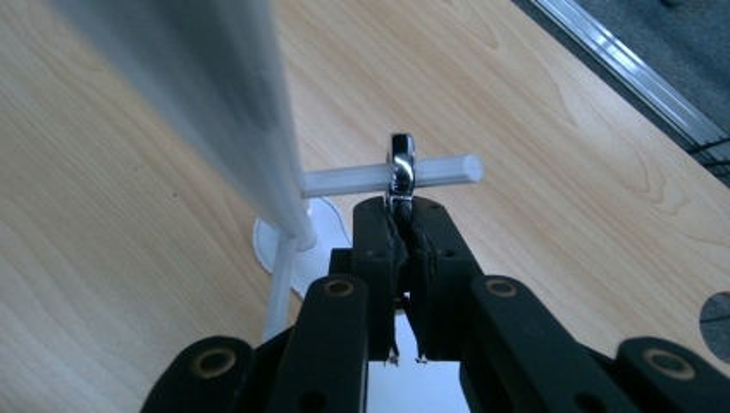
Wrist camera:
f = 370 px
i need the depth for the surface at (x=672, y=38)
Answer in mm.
1088
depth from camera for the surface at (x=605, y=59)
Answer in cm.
106.5
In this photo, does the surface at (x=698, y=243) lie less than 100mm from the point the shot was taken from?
no
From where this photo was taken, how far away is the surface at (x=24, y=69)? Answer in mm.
256
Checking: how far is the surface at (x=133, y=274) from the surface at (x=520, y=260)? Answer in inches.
10.1
